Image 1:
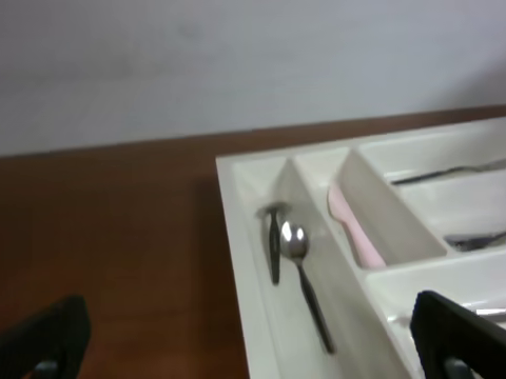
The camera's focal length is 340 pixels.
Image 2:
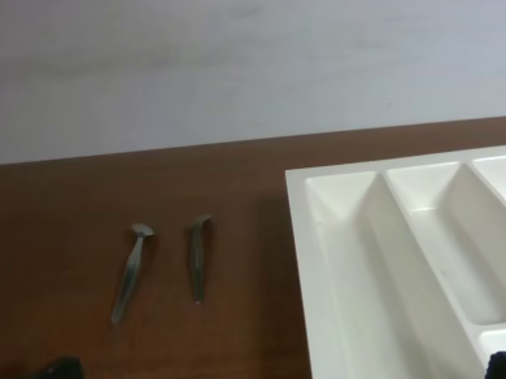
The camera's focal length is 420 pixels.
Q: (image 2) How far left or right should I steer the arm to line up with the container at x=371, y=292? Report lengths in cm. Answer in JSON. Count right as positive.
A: {"right_cm": 6.9}
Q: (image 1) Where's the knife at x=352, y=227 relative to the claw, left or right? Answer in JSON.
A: {"answer": "right"}
